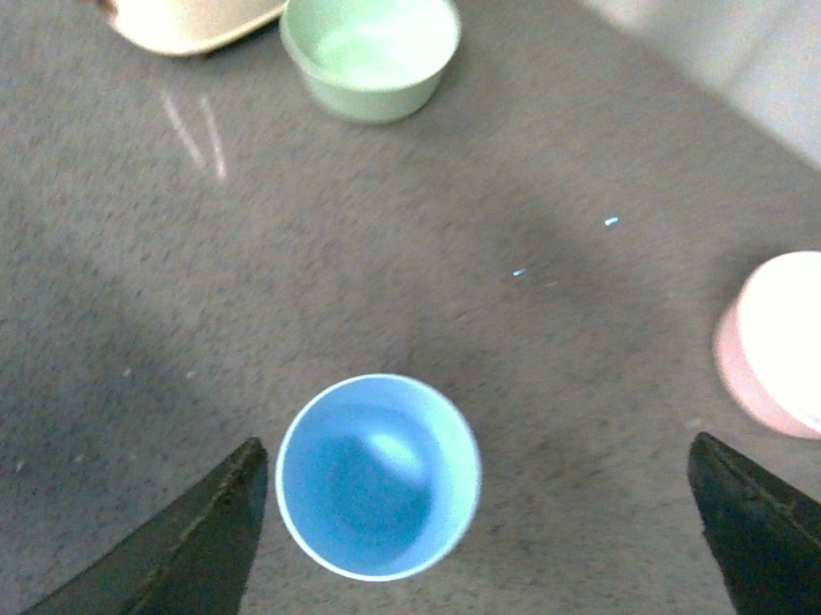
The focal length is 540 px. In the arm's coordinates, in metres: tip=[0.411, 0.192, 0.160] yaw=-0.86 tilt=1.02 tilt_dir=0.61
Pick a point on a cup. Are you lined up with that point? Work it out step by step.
Cup: pixel (379, 475)
Where the gripper would land if it went straight down: (379, 556)
Gap right in the picture ≈ -0.004 m
Gap up in the picture ≈ 0.040 m
Picture right, in the arm's axes = (cos(yaw), sin(yaw)) = (cos(-0.86), sin(-0.86)) = (0.652, -0.758)
Picture up, in the arm's axes = (-sin(yaw), cos(yaw)) = (0.758, 0.652)
Move = gap right × picture right + gap up × picture up = -0.004 × (0.652, -0.758) + 0.040 × (0.758, 0.652) = (0.028, 0.029) m
New position = tip + move = (0.411, 0.192) + (0.028, 0.029) = (0.439, 0.221) m
Distance to move = √(0.028² + 0.029²) = 0.040 m
Lined up (within 0.02 m)? 0.040 ≥ 0.02, so no
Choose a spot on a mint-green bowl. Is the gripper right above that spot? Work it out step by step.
Mint-green bowl: pixel (370, 57)
Where the gripper would land if it went straight down: (379, 556)
Gap right in the picture ≈ -0.030 m
Gap up in the picture ≈ 0.359 m
Picture right, in the arm's axes = (cos(yaw), sin(yaw)) = (cos(-0.86), sin(-0.86)) = (0.652, -0.758)
Picture up, in the arm's axes = (-sin(yaw), cos(yaw)) = (0.758, 0.652)
Move = gap right × picture right + gap up × picture up = -0.030 × (0.652, -0.758) + 0.359 × (0.758, 0.652) = (0.253, 0.257) m
New position = tip + move = (0.411, 0.192) + (0.253, 0.257) = (0.664, 0.449) m
Distance to move = √(0.253² + 0.257²) = 0.361 m
Lined up (within 0.02 m)? 0.361 ≥ 0.02, so no
